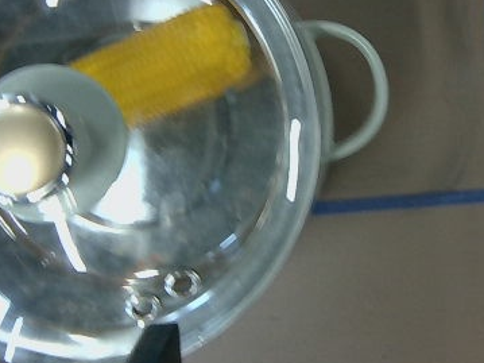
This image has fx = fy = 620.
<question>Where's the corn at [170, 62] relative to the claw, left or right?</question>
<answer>Left</answer>
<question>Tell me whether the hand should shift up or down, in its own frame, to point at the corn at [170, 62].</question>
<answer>Up</answer>
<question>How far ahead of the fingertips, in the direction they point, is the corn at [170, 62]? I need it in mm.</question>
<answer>~188mm</answer>
